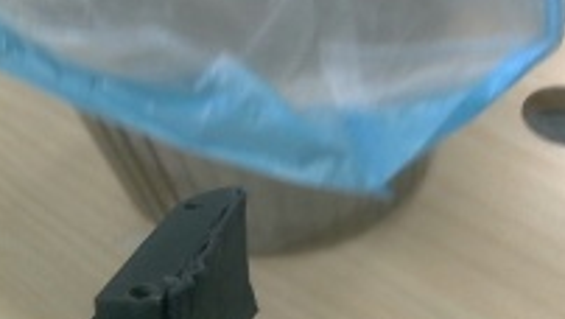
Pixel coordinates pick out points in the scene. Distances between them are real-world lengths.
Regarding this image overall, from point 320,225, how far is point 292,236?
14 millimetres

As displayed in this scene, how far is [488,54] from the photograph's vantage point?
0.170 meters

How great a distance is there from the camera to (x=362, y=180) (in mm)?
158

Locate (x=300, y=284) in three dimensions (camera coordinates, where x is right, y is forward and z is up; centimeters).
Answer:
(0.9, 26.8, -5.5)

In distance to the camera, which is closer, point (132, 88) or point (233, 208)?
point (233, 208)

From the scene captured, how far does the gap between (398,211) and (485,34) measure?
5.19 inches

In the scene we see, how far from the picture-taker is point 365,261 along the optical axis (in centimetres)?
27.1

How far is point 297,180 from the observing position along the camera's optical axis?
160 millimetres

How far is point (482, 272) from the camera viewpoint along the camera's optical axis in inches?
10.11

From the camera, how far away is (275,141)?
0.157 metres

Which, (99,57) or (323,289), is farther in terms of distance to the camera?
(323,289)

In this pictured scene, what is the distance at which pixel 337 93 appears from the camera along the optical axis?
0.543 feet

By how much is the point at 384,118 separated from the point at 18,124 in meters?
0.270

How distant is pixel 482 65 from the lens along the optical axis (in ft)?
0.556

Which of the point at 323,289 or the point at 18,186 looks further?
the point at 18,186

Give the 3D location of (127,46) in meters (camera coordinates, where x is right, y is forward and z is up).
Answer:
(-0.037, 0.154, 0.027)

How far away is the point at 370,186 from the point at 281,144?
0.084 feet

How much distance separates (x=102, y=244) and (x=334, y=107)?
176 millimetres

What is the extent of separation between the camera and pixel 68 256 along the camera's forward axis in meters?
0.298

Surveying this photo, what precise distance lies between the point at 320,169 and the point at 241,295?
0.068m

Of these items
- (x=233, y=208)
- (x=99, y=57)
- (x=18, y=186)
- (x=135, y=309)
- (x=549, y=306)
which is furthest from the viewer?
(x=18, y=186)

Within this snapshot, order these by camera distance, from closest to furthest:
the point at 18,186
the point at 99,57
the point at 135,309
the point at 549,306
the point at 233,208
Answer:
the point at 135,309
the point at 233,208
the point at 99,57
the point at 549,306
the point at 18,186

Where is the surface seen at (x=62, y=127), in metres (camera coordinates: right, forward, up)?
(-0.121, 0.362, 0.018)
